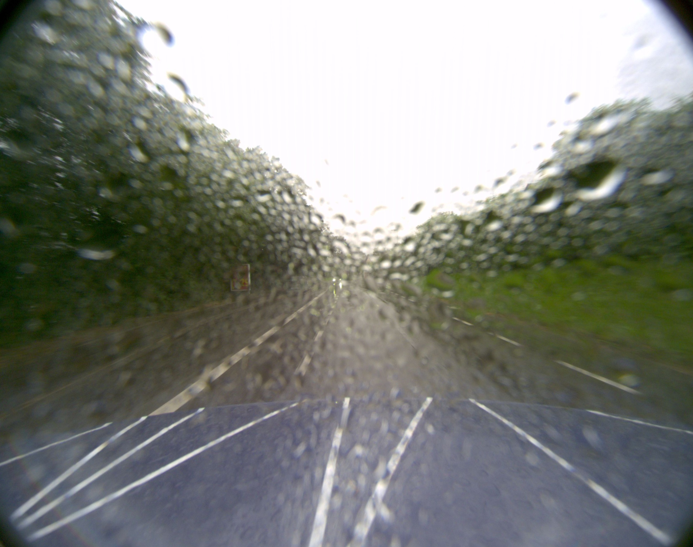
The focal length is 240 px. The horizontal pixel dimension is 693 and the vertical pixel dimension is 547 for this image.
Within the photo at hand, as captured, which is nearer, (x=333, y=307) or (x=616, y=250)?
(x=616, y=250)

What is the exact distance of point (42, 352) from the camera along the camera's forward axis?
5263 millimetres

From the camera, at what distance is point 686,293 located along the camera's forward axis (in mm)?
4750

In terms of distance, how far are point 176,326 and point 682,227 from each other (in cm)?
1392

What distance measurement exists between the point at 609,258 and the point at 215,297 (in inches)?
677

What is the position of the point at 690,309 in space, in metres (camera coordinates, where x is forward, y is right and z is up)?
(4.24, 5.98, -0.58)

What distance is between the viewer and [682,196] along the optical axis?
5377 mm

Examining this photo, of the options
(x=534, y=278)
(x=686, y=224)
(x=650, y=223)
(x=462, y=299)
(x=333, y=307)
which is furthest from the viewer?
(x=333, y=307)

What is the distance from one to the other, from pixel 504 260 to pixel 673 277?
6.16 meters

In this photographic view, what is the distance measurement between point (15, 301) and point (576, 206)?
14.3 metres

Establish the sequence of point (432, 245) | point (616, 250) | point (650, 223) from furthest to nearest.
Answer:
point (432, 245) > point (616, 250) > point (650, 223)

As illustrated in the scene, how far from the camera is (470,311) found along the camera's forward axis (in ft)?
30.8

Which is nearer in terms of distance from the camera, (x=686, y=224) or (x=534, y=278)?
(x=686, y=224)

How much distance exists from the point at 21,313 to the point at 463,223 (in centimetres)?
1599

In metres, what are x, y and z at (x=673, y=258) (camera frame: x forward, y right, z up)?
(5.66, 7.58, 0.40)

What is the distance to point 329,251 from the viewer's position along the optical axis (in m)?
44.3

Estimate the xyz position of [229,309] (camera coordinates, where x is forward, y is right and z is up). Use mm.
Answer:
(12095, -5863, -1674)

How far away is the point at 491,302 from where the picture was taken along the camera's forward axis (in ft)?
29.1

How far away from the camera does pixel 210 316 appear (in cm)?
1021

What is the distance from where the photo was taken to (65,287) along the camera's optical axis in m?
6.73

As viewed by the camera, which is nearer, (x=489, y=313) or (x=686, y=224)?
(x=686, y=224)

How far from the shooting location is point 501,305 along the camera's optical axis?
8.17m

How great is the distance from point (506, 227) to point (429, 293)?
5.58 m
